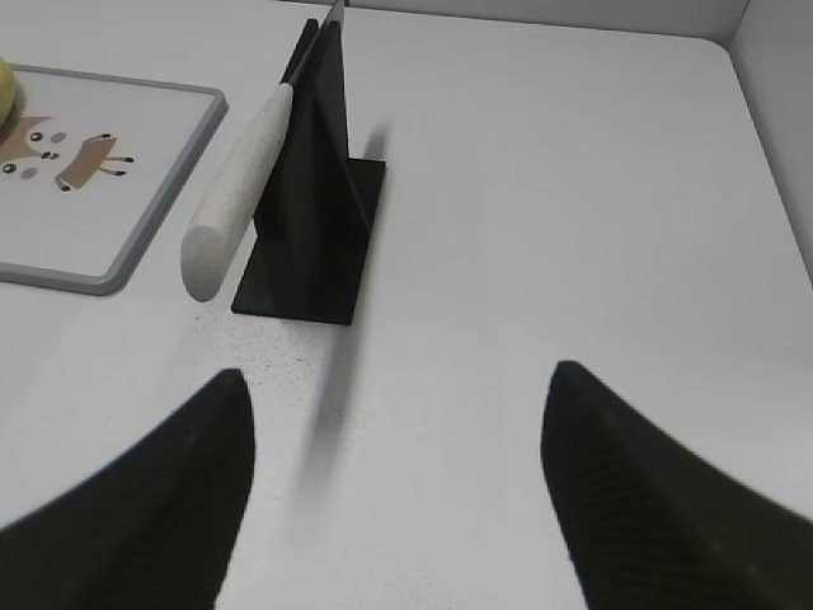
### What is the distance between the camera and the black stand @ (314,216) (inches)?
15 in.

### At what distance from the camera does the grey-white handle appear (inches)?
10 in.

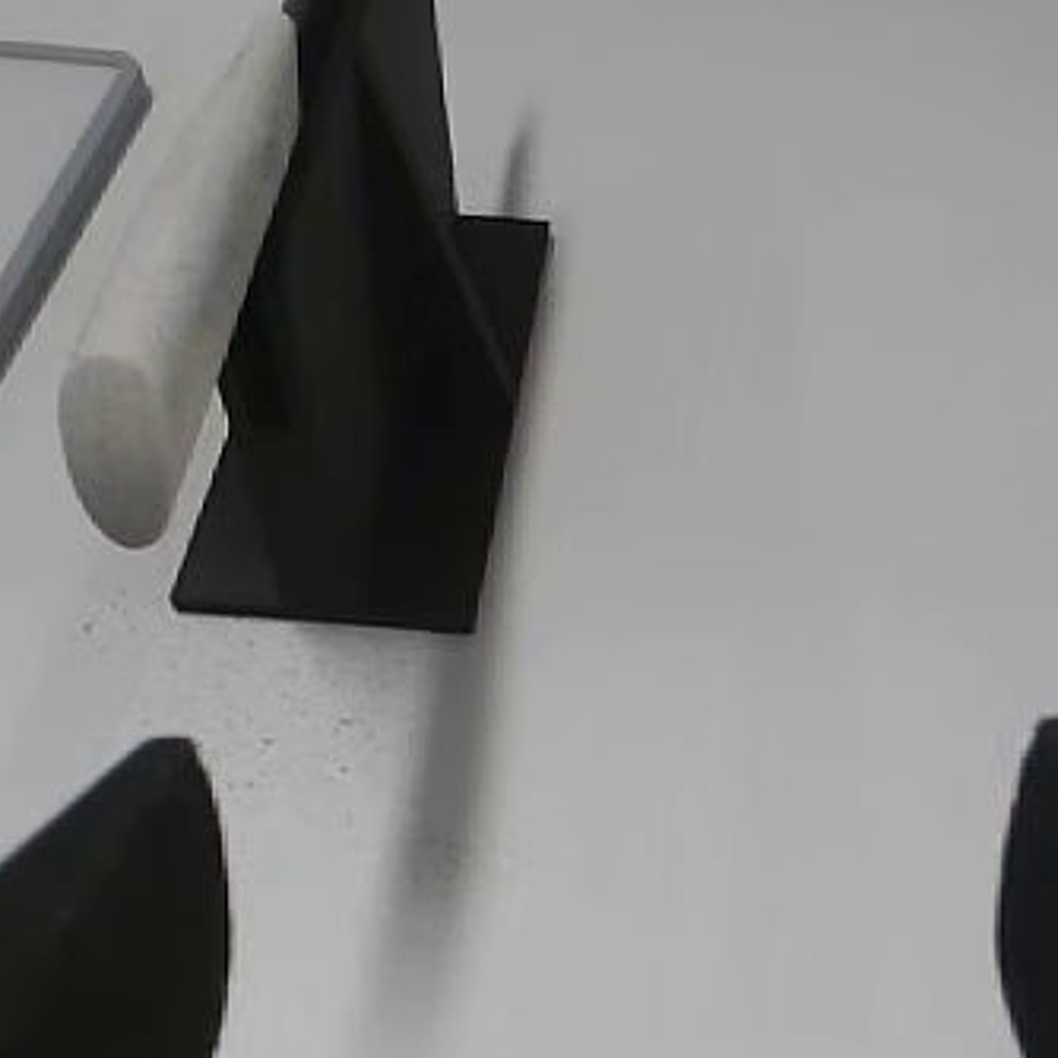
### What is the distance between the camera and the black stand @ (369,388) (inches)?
15 in.

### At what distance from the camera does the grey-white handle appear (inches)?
10 in.

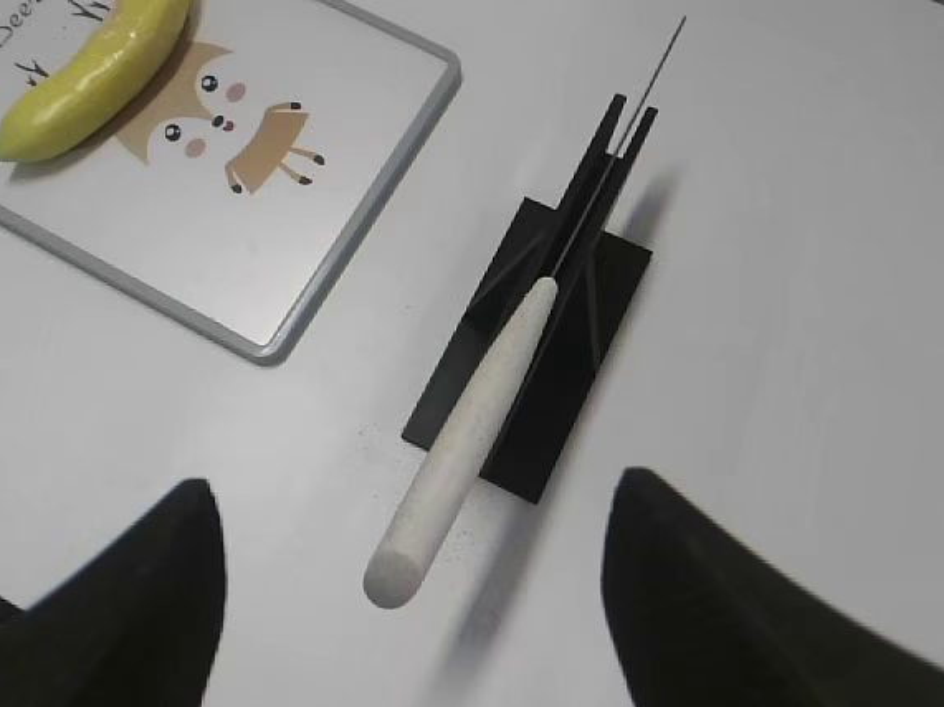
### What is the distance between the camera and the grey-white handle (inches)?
10 in.

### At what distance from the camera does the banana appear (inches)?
18 in.

